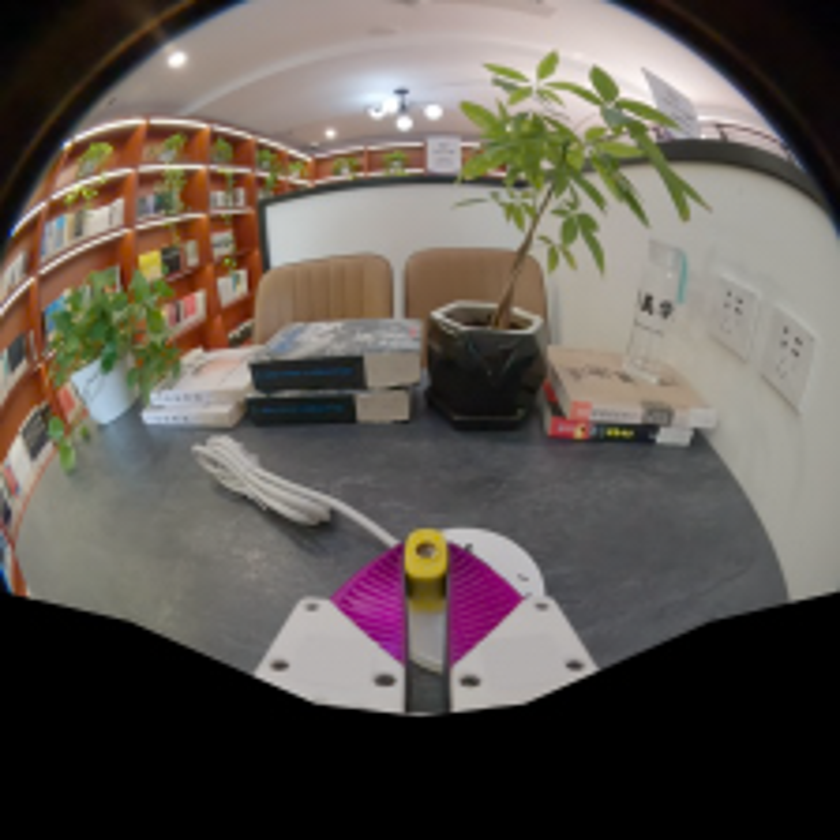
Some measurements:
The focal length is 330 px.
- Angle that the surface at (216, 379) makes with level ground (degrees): 1
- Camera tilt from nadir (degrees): 56
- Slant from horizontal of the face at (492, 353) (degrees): 76
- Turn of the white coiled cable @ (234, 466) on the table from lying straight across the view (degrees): 25
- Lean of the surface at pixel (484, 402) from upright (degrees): 8
